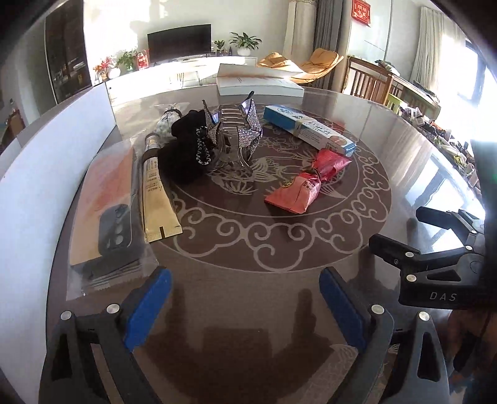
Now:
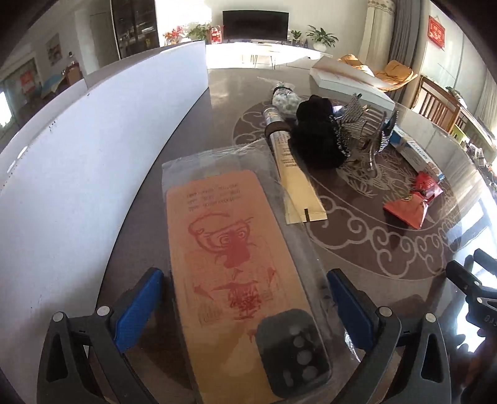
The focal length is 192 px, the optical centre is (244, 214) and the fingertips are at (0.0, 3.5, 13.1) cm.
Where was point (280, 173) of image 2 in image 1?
[143, 199]
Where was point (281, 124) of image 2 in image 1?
[151, 152]
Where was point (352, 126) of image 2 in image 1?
[213, 133]
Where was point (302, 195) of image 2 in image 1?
[160, 215]
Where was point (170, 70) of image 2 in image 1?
[70, 126]
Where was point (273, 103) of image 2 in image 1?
[155, 131]
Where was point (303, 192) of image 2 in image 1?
[160, 212]
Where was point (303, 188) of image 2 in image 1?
[161, 208]
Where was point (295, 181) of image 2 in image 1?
[153, 203]
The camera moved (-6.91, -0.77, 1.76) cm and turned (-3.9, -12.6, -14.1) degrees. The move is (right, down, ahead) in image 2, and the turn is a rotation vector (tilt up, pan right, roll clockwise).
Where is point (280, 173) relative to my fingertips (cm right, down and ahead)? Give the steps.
Same point in image 1: (143, 199)
Lens distortion: too large to triangulate
Depth ≈ 15.0 cm
Right of the camera = (x - centre x) * depth / focal length = (280 - 244) * 15.0 / 192 = 2.8 cm
Down from the camera = (y - centre y) * depth / focal length = (173 - 214) * 15.0 / 192 = -3.2 cm
From the fingertips = (right, down, depth) - fingertips = (2.8, -3.2, 15.0) - (0.0, 3.5, 13.1) = (2.8, -6.7, 1.9) cm
If I closed now, would that point be between the fingertips? no
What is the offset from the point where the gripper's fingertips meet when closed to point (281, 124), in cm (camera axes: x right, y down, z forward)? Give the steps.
Same point in image 1: (151, 152)
Lens distortion: too large to triangulate
Depth ≈ 17.9 cm
Right of the camera ≈ 3.8 cm
Down from the camera ≈ -9.2 cm
From the fingertips = (right, down, depth) - fingertips = (3.8, -9.2, 17.9) - (0.0, 3.5, 13.1) = (3.8, -12.7, 4.8) cm
If I closed now, would that point be between the fingertips? no
